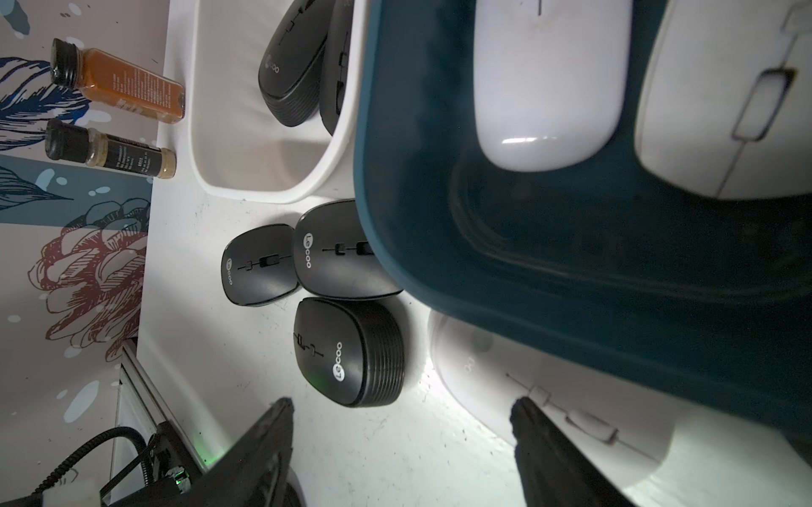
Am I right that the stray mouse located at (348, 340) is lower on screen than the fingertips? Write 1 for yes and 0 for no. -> 0.
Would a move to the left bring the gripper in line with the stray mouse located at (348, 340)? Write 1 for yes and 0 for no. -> 1
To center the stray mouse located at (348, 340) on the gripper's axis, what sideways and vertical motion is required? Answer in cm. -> In the end effector's frame, pointing the fingers straight at the stray mouse located at (348, 340) calls for a shift of 3.2 cm to the left and 2.7 cm down.
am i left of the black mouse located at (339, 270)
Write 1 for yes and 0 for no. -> 0
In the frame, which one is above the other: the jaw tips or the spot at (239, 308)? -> In the frame, the spot at (239, 308) is above the jaw tips.
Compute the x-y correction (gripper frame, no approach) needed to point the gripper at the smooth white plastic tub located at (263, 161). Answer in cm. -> Shift 11.4 cm to the left and 4.6 cm up.
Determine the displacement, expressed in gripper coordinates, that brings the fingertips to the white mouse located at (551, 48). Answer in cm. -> In the tool frame, the offset from the fingertips to the white mouse located at (551, 48) is 5.5 cm to the right, 10.4 cm up and 6.6 cm forward.
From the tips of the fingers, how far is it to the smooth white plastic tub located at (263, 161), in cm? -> It's 21.1 cm.
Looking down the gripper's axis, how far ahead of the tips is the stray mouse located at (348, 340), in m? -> That'd be 0.060 m.
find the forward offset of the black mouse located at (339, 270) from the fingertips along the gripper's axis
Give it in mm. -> Roughly 83 mm ahead of the tips.
